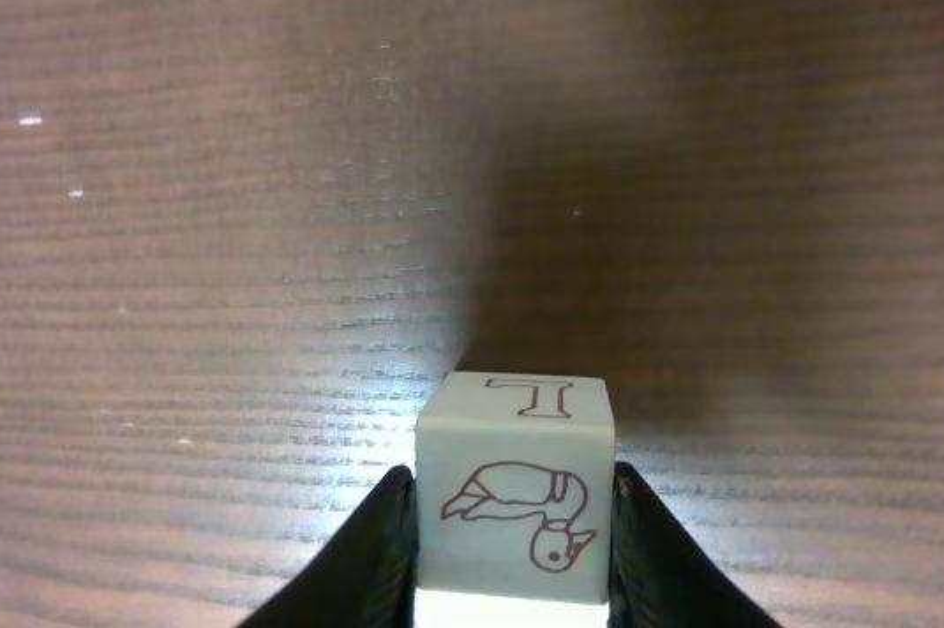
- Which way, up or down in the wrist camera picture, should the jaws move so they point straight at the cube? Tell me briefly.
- Shift up, then it points at the cube.
